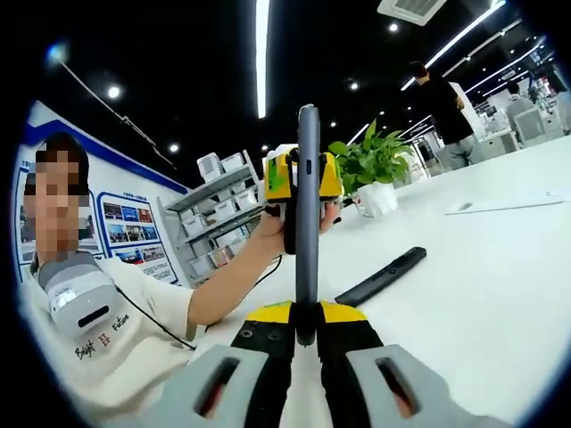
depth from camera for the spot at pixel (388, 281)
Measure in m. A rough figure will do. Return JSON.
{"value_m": 0.21}
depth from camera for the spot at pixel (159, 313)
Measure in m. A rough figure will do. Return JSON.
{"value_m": 0.26}
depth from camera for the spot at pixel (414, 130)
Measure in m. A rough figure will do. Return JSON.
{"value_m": 4.36}
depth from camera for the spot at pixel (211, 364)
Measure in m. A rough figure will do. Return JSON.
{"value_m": 0.04}
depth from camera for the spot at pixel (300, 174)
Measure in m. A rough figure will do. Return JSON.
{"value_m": 0.10}
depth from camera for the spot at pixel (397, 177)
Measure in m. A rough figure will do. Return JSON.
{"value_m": 0.59}
